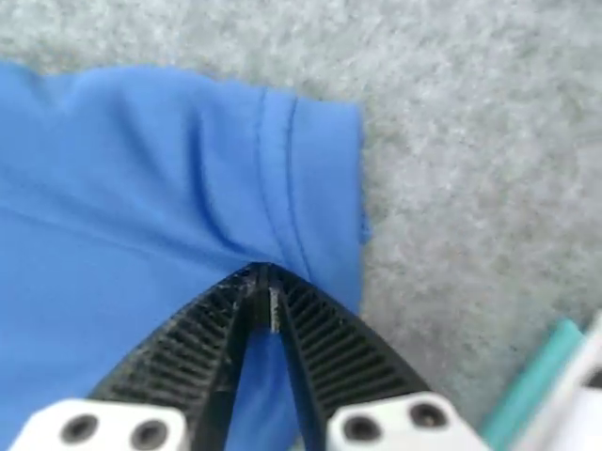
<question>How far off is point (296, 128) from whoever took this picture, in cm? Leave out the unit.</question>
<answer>11.3</answer>
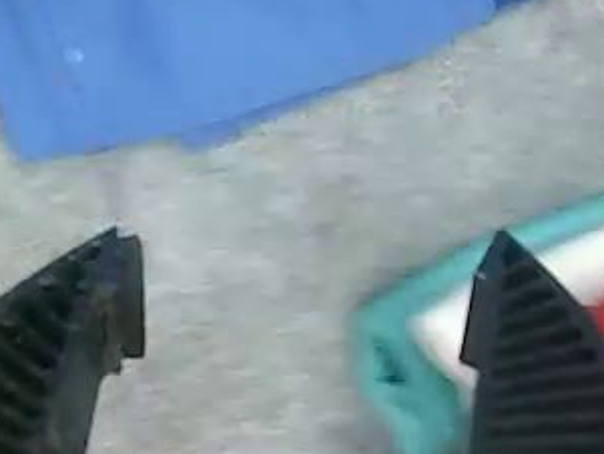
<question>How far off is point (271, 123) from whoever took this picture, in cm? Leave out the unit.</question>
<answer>20.0</answer>
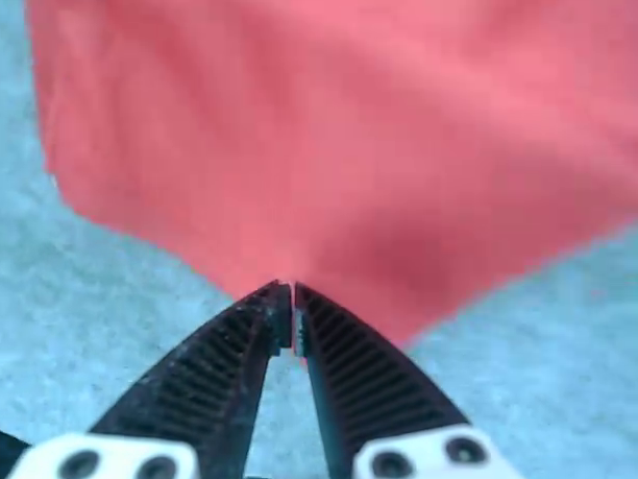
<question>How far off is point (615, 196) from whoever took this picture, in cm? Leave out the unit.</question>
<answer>12.3</answer>
